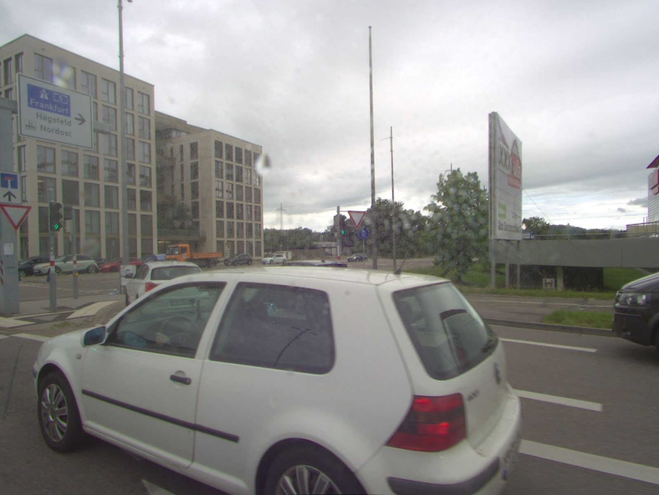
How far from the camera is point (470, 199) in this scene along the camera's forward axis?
2979 cm

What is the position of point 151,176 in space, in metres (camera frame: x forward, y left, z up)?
(62.66, 27.31, 10.49)

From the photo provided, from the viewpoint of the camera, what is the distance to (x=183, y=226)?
72532mm

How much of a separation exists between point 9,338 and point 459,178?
28.8 m

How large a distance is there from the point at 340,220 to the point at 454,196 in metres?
16.2

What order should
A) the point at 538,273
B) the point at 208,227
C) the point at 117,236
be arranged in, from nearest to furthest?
the point at 538,273, the point at 117,236, the point at 208,227

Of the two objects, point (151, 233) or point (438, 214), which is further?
point (151, 233)

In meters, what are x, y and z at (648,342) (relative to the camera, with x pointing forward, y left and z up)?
(5.63, -4.50, -1.28)

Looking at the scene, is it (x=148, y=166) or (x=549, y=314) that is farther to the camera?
(x=148, y=166)

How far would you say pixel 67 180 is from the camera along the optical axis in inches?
2041

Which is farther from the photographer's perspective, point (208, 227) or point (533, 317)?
point (208, 227)

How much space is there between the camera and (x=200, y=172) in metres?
75.1

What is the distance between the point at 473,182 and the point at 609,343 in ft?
80.5

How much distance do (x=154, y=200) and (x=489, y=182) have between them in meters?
58.7

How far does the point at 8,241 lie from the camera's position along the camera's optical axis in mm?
52012

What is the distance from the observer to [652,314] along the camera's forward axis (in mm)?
5600

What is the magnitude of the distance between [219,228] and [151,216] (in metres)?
14.4

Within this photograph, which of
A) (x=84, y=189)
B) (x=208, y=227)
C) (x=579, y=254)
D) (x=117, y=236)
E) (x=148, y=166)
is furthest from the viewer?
(x=208, y=227)

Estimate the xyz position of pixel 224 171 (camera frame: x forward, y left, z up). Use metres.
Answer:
(76.00, 19.56, 13.60)

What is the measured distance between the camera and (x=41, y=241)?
4905 centimetres

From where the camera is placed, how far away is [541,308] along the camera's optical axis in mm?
10382

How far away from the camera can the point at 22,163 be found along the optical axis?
49.8 meters

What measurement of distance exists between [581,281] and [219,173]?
6238 centimetres
